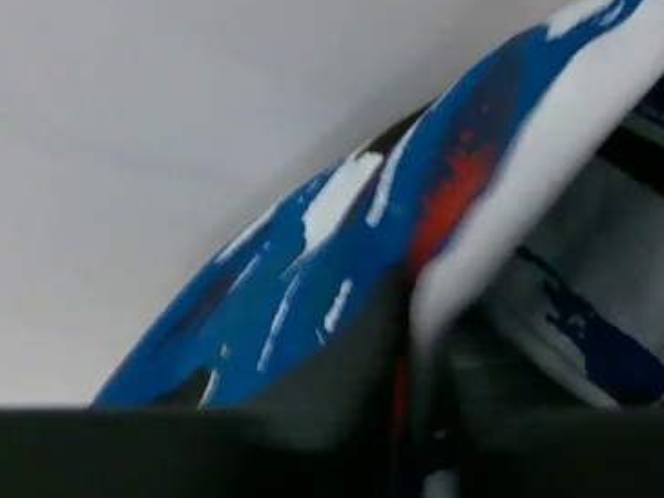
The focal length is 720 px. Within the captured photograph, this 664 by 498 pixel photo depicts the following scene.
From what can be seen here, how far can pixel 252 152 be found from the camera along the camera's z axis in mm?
218

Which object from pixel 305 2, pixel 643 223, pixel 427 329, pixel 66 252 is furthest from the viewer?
pixel 66 252

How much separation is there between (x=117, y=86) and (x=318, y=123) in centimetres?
5.7

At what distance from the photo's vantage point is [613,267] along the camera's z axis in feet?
0.474

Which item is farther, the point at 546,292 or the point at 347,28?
the point at 347,28

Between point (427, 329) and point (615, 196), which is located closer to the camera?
point (427, 329)

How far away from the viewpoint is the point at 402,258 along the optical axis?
0.130 metres

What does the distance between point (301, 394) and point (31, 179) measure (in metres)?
0.151

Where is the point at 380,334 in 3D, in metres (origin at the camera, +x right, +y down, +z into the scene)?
(0.007, 0.013, 0.108)

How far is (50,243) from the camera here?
0.234 metres

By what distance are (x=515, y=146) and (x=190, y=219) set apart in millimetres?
143

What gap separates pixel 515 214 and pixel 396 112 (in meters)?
0.104

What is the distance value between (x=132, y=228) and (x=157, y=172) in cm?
2.9

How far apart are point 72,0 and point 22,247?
0.308ft

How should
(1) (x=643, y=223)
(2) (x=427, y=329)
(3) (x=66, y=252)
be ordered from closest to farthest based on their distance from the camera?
(2) (x=427, y=329)
(1) (x=643, y=223)
(3) (x=66, y=252)

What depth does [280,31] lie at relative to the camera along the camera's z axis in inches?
7.05

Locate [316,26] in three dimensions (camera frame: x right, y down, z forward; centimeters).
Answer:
(-0.4, -5.7, 18.0)

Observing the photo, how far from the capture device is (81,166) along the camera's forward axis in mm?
207

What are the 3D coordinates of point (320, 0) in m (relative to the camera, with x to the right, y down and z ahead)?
(-0.003, -0.061, 0.173)

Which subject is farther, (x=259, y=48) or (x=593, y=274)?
(x=259, y=48)

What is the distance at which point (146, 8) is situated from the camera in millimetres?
168

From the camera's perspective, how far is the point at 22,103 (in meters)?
0.186

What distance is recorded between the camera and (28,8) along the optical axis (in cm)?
16.7
